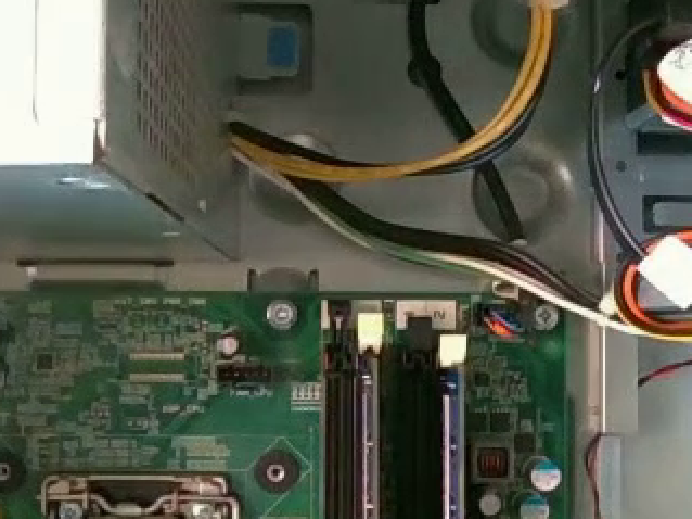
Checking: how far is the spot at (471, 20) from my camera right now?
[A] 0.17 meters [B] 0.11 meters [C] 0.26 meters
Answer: C
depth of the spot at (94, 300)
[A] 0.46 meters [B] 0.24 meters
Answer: B
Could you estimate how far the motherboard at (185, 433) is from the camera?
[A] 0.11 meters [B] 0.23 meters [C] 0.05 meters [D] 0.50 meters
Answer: B
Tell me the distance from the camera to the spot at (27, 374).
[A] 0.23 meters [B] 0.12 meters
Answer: A
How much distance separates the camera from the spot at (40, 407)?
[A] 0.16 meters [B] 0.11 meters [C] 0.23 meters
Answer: C
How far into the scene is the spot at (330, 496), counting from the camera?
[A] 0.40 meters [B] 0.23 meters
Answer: B
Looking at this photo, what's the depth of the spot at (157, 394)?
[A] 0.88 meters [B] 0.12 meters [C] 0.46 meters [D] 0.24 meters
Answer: D
